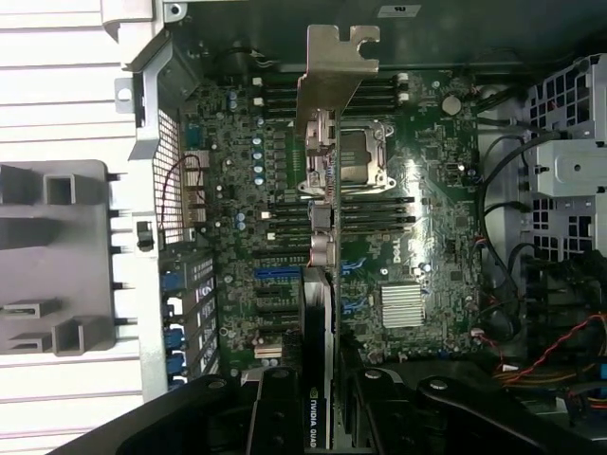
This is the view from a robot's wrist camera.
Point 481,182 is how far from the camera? 38.9 cm
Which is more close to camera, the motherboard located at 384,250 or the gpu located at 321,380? the gpu
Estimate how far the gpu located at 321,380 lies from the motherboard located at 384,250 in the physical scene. 27.8 cm
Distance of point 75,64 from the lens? 40.2 cm
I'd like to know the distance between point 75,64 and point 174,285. 30.0 cm
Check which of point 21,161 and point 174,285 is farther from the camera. point 21,161
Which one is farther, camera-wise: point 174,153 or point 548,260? point 548,260
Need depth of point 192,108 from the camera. 36.6 cm
